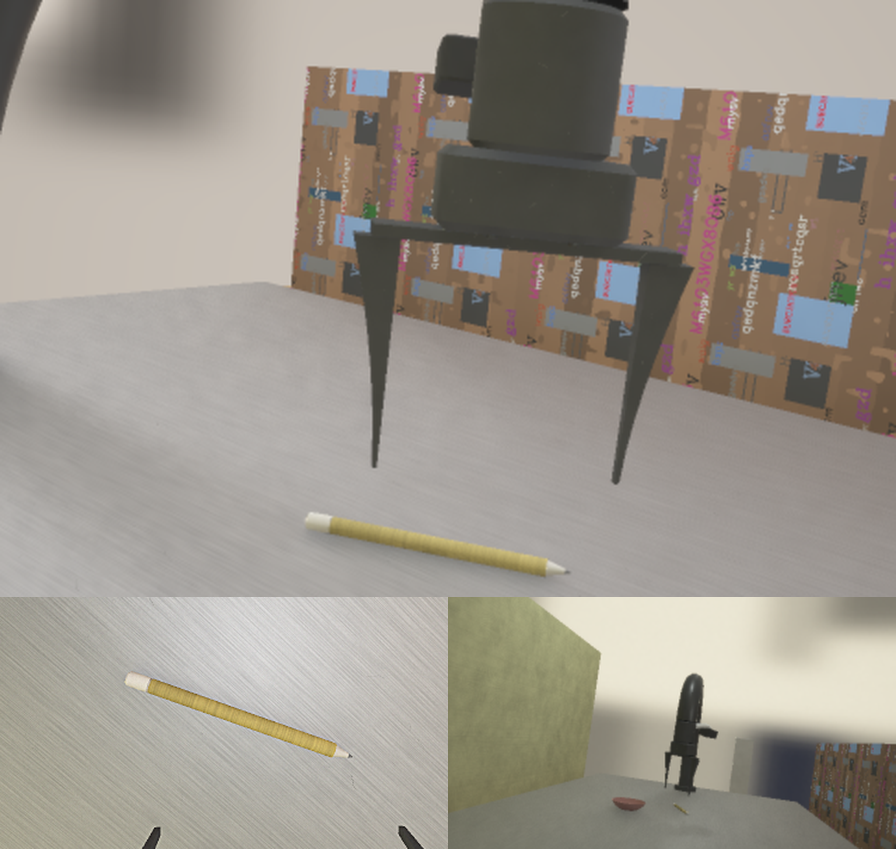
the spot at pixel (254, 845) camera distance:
24.8 centimetres.
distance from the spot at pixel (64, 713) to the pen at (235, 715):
9.9 centimetres.
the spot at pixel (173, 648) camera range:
22.1 centimetres.
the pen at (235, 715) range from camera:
21.9 centimetres.
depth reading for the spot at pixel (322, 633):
21.2 centimetres.
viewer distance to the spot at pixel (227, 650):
21.9 centimetres.
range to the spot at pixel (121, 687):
22.9 centimetres.
